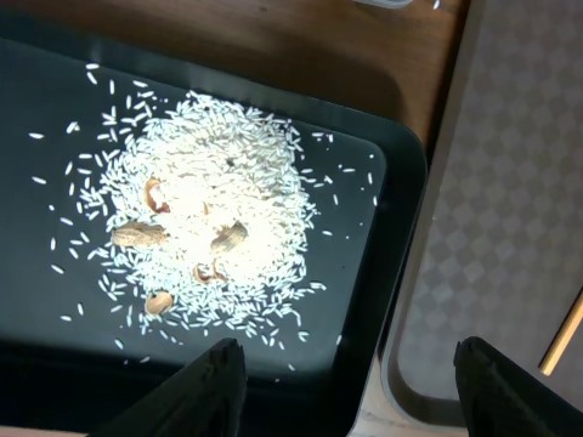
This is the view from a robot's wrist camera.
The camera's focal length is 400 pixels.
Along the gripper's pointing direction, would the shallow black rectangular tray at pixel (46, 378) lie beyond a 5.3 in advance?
no
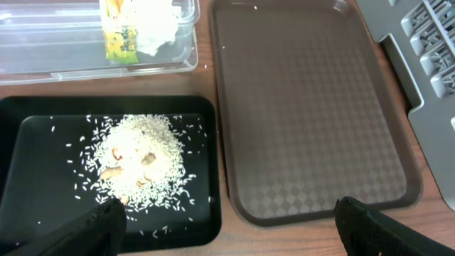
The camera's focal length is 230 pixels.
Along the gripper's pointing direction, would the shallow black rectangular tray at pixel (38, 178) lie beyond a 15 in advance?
no
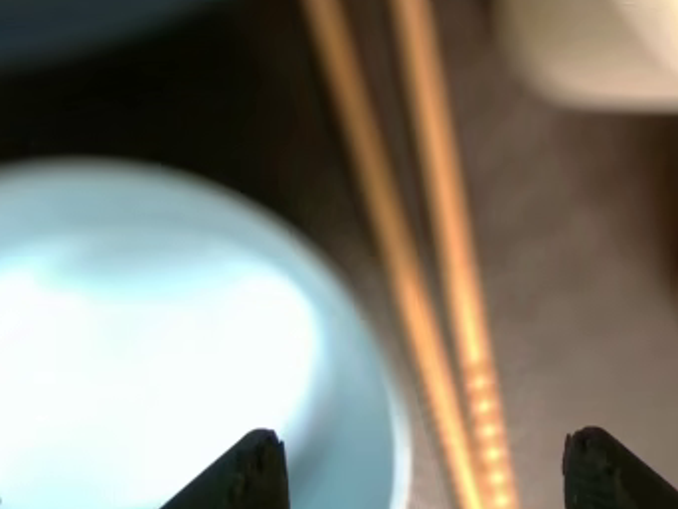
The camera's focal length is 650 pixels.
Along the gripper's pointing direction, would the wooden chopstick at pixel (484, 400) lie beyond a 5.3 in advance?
no
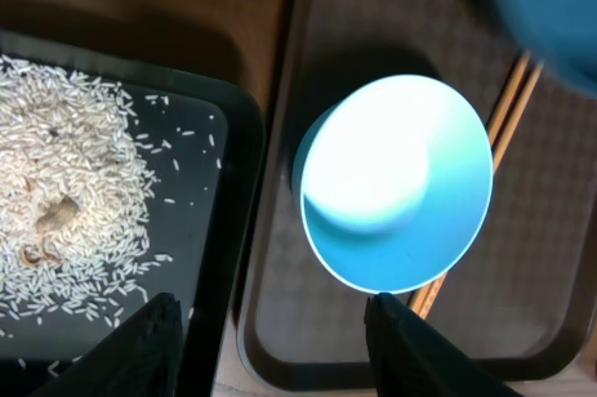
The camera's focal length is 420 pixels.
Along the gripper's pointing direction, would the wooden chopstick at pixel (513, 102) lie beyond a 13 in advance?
no
